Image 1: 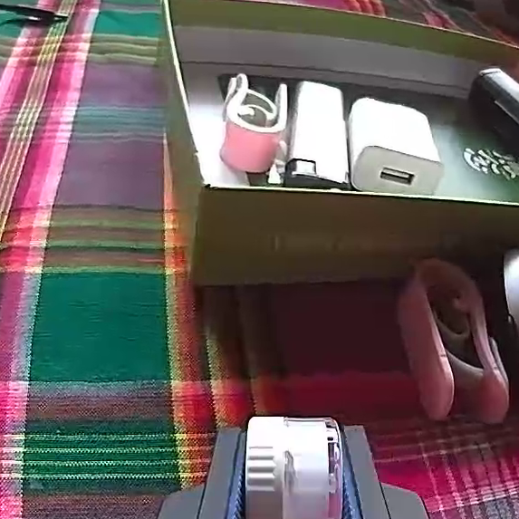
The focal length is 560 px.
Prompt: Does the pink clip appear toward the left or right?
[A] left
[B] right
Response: B

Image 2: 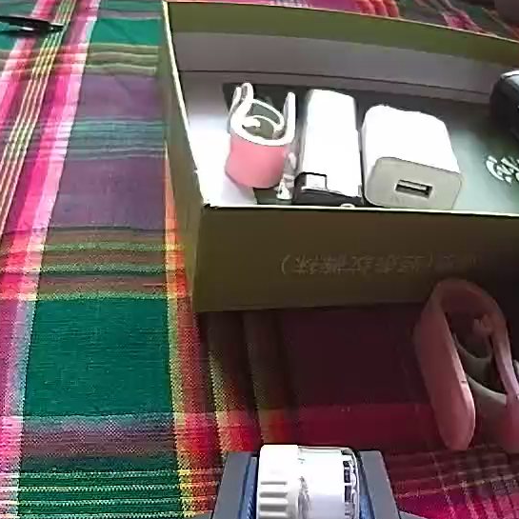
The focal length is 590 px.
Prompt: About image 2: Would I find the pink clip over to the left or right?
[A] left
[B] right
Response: B

